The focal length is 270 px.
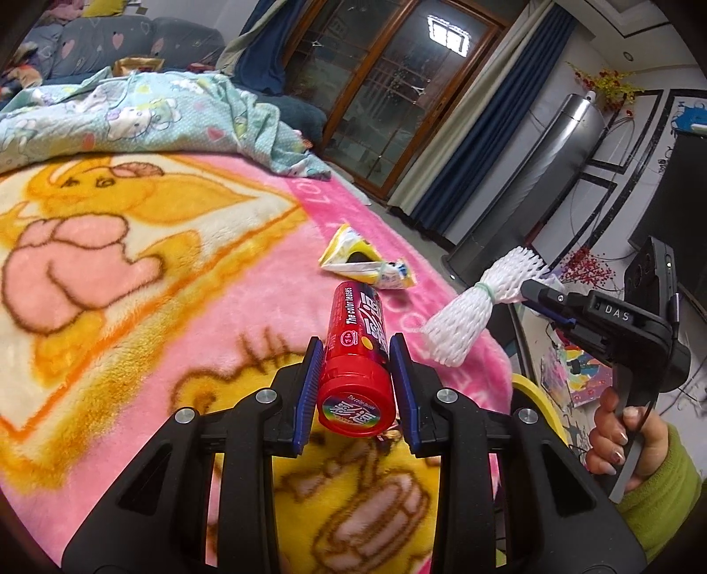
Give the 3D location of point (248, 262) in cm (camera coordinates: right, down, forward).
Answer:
(-10.0, -1.8, 24.5)

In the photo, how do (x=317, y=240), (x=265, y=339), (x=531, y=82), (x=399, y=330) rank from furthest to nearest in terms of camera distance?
(x=531, y=82), (x=317, y=240), (x=399, y=330), (x=265, y=339)

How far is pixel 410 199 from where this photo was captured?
2134 mm

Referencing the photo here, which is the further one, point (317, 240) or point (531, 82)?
point (531, 82)

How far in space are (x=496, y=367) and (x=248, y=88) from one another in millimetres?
2196

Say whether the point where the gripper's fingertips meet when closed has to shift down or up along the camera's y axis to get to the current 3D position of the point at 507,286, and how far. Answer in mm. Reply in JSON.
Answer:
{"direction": "up", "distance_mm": 30}

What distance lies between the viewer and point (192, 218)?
0.242 m

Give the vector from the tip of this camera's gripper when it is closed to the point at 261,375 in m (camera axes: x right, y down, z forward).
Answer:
(-0.063, 0.030, 0.042)

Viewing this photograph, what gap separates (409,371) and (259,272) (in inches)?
7.59

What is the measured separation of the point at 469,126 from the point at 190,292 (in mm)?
2134

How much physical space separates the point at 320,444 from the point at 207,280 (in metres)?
0.155

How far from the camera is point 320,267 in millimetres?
297

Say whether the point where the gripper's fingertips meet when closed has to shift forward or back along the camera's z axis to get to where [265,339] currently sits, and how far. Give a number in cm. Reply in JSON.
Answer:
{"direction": "forward", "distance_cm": 6.6}

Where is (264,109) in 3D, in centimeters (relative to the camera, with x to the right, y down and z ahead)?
(-16.1, -31.1, 40.3)

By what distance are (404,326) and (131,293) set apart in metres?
0.267

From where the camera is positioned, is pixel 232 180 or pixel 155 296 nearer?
pixel 155 296

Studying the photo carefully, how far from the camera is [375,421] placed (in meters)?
0.092

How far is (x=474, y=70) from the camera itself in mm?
1635

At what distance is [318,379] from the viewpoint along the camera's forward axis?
95 mm

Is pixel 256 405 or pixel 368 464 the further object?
pixel 368 464

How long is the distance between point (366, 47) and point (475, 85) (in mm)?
1070

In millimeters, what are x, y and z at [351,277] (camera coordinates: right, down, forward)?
(-2, -4, 304)

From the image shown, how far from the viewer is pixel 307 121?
5.962 ft

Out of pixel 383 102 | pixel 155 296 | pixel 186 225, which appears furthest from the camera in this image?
pixel 383 102

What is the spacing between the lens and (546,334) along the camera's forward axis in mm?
973

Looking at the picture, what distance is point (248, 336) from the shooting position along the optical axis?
0.190m

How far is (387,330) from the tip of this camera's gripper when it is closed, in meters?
0.150
